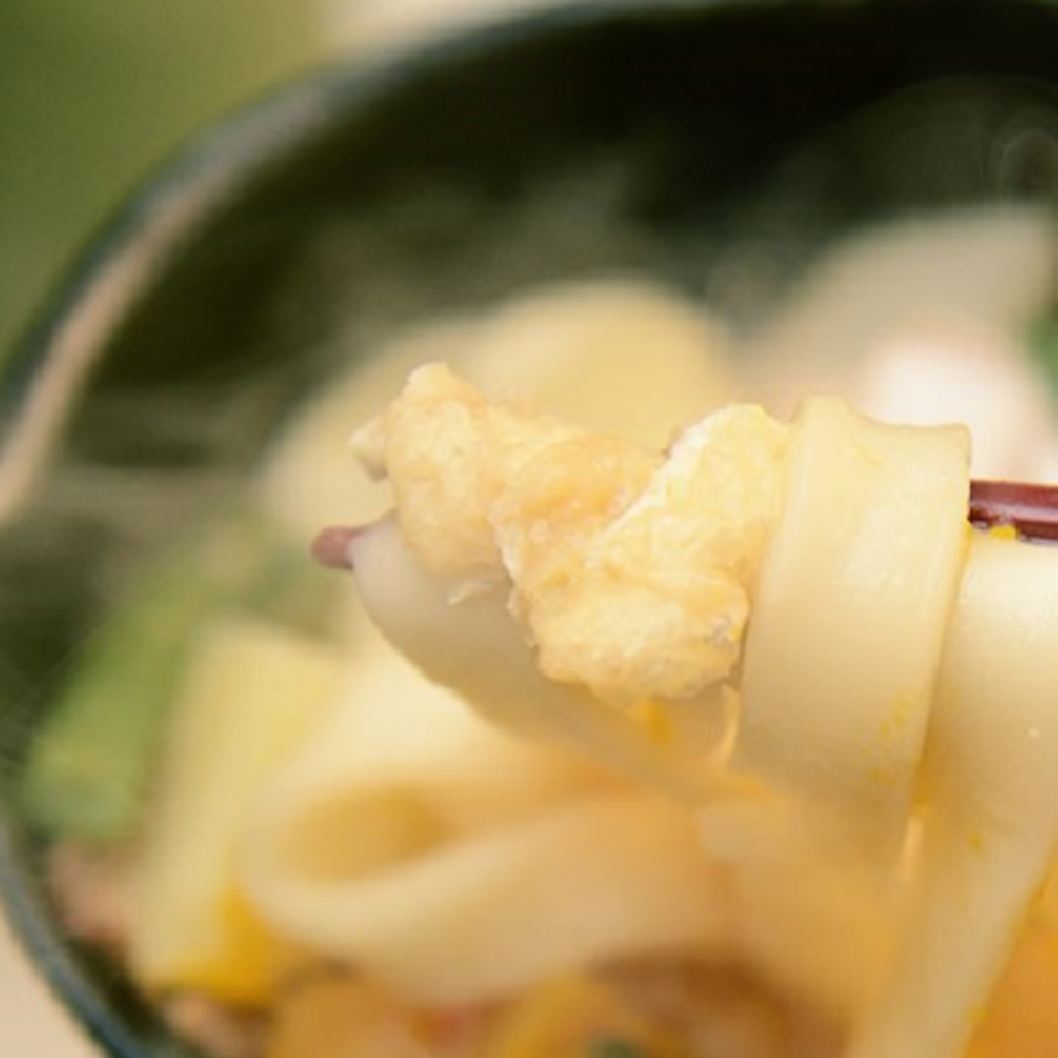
The distance between the lens and the green vegetable seen at (148,677) is 27.9 cm.
Judging by eye, point (885,701) is 19.9 cm from the camera.
The image puts point (54,642) at a depth of 27.5 cm.
